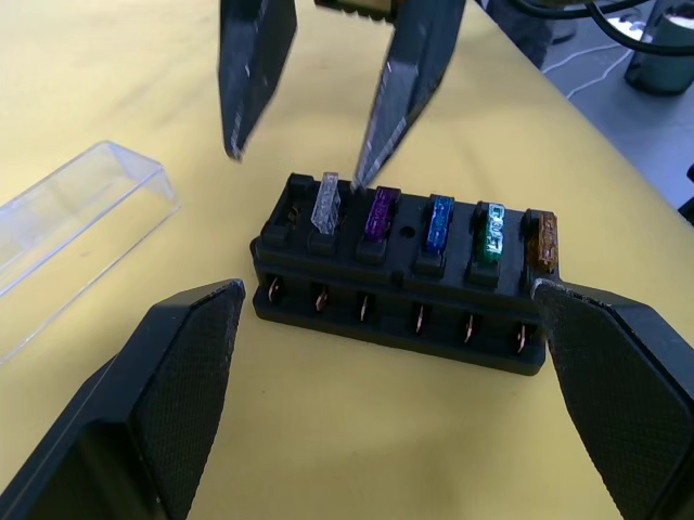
- What's the straight distance from the surface at (x=500, y=376) over to the surface at (x=486, y=382)? (Unit: inches) Leave out the unit.
= 0.2
- Is the surface at (x=486, y=382) nearer the camera than the surface at (x=164, y=347) is? (yes/no)
= No.
- Is the gap between the camera and the surface at (x=484, y=351) smaller than 8.4 inches? (yes/no)
= Yes.
- Which would the camera see as farther away: the surface at (x=638, y=398) or the surface at (x=500, y=376)?
= surface at (x=500, y=376)
- farther from camera: the surface at (x=667, y=206) or the surface at (x=280, y=270)?
= surface at (x=667, y=206)
